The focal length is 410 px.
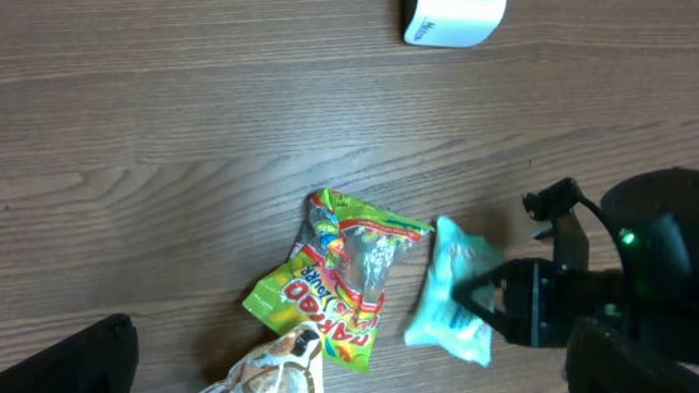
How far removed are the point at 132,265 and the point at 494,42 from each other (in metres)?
0.439

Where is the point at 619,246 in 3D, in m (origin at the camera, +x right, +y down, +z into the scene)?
(0.170, 0.031, 0.257)

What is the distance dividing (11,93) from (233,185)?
0.209 metres

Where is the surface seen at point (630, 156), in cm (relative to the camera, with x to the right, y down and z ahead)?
(33.6, -4.8, 48.7)

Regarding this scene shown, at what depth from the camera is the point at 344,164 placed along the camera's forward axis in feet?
1.365

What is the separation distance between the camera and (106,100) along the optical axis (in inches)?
14.74

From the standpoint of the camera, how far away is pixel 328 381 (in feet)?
1.327

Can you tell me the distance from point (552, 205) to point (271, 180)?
0.835 ft

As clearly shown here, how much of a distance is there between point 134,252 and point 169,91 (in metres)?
0.154

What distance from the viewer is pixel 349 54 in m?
0.421

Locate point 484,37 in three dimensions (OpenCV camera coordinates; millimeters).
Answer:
(138, -164, 418)

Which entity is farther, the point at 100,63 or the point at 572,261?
the point at 100,63

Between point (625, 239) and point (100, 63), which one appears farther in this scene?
point (100, 63)

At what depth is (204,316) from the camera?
384mm

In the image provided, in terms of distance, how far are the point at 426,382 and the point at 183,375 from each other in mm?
241

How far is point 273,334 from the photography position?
0.396 metres

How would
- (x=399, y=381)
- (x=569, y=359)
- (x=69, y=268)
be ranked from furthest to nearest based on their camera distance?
(x=399, y=381) → (x=69, y=268) → (x=569, y=359)

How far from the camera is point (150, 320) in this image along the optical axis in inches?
14.76

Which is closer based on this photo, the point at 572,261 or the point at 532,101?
the point at 572,261

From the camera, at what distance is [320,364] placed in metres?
0.366

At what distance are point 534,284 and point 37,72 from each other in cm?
46.1

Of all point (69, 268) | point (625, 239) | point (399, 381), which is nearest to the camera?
point (625, 239)

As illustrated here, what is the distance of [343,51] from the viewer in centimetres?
42.0
